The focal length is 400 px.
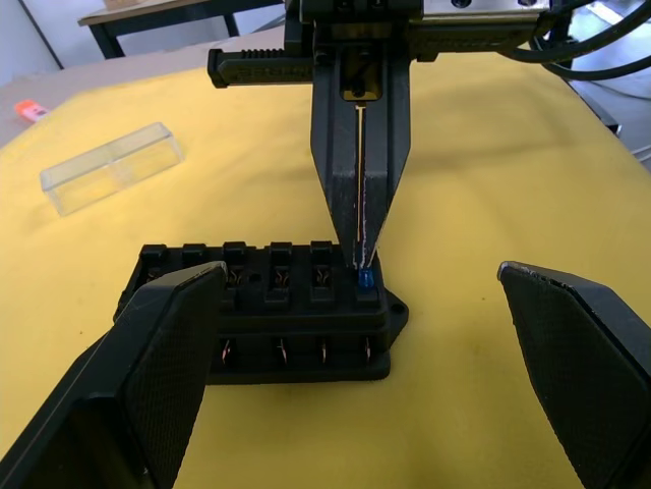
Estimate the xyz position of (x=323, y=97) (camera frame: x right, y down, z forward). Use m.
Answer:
(0.000, -0.048, 0.137)

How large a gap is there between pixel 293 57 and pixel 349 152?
49 millimetres

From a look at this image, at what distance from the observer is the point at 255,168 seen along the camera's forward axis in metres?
0.266

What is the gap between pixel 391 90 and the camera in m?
0.136

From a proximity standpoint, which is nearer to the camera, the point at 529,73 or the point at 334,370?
the point at 334,370

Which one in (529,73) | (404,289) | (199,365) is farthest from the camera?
(529,73)

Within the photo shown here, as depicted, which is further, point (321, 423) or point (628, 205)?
point (628, 205)

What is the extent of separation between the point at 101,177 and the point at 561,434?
0.991ft

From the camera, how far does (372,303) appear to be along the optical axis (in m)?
0.127

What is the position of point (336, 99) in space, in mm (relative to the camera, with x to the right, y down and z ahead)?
(4, -47, 135)

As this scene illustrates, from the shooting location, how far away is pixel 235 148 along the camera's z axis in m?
0.294

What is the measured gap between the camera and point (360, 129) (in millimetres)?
135

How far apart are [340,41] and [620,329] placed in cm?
11.6

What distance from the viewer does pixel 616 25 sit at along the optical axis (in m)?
0.145

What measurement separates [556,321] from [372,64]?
0.334ft

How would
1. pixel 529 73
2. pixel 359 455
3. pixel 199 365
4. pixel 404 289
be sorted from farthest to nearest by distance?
pixel 529 73 → pixel 404 289 → pixel 359 455 → pixel 199 365

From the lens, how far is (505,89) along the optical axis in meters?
0.288

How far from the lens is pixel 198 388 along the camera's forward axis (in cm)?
8.2

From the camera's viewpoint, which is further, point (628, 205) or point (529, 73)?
point (529, 73)

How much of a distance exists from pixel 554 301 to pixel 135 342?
0.077 m

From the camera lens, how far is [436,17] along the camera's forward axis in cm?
13.0

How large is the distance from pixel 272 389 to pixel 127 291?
60 millimetres

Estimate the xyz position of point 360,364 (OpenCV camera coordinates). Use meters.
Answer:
(0.012, 0.040, 0.132)
